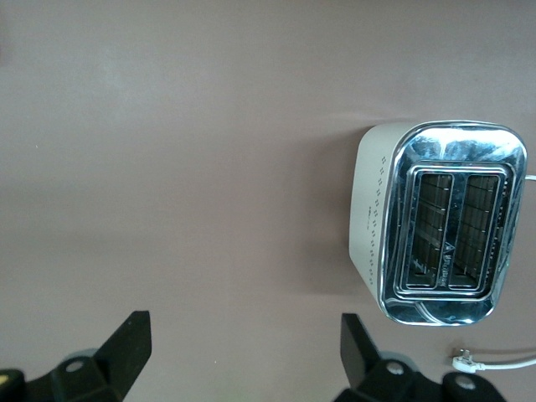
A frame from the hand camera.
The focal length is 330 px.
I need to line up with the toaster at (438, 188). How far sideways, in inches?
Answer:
About 8.1 in right, I think.
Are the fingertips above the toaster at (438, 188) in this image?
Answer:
No.
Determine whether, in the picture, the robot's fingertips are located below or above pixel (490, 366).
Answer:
In the picture, the robot's fingertips are above pixel (490, 366).
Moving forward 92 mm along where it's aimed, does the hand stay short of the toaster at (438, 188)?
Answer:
yes
